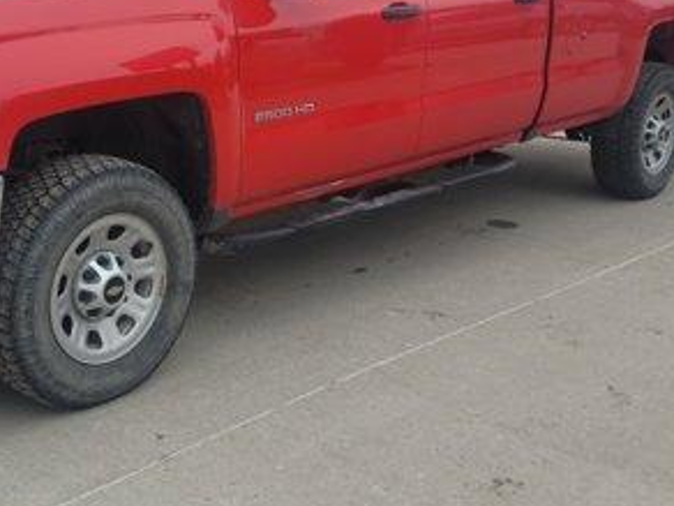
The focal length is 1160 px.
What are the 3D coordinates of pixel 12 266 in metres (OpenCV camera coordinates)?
(-0.99, 0.05, 3.50)

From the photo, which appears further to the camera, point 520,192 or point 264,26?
point 520,192

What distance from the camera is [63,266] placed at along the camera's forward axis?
368cm

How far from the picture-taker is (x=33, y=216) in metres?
3.52

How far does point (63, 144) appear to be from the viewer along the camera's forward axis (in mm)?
3976

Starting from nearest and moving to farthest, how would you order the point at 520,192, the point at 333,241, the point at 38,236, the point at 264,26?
the point at 38,236 < the point at 264,26 < the point at 333,241 < the point at 520,192

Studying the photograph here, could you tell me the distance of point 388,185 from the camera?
5.53 meters

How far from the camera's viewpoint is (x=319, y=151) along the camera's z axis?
4546 mm

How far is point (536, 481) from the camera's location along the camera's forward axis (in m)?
3.64

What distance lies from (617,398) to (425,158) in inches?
59.2

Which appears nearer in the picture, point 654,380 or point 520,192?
point 654,380

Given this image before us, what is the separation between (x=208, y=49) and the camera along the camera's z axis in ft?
12.8

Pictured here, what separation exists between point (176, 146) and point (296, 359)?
927 mm

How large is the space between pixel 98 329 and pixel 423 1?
2062 millimetres

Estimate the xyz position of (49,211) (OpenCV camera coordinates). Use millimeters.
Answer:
(-890, -125, 3538)

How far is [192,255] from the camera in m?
4.07

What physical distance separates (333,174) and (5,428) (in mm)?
1704

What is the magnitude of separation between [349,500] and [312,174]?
60.5 inches

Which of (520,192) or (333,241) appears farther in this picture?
(520,192)

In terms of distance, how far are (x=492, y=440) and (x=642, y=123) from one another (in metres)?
3.56

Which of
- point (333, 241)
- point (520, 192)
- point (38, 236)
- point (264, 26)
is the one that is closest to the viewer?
point (38, 236)

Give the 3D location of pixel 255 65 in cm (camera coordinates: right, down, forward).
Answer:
(-29, -67, 412)

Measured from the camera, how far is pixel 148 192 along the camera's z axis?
3.84 m
